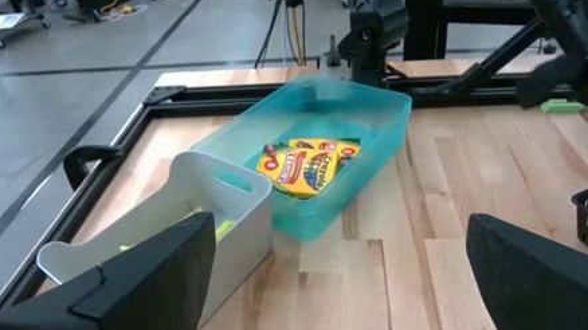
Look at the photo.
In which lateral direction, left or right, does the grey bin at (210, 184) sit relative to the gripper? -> left
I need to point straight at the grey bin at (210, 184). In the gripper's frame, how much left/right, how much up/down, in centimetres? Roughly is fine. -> 12 centimetres to the left, 15 centimetres down
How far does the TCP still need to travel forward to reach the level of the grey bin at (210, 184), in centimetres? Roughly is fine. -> approximately 37 centimetres
